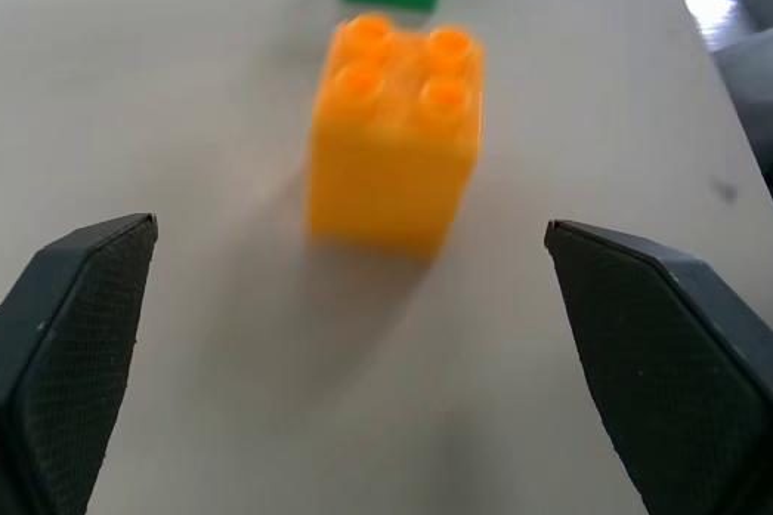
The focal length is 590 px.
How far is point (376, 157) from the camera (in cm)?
11.7
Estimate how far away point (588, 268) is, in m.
0.087
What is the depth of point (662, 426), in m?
0.072
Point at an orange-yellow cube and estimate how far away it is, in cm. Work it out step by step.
Location: (398, 105)
Endpoints: (314, 120), (478, 149)
Span in pixels = sqrt((478 - 314)^2 + (149 - 120)^2) = 167 px
Actual span ≈ 3.2 cm
Distance from the camera = focal length * actual span / span in pixels = 590 * 3.2 / 167 = 11.3 cm
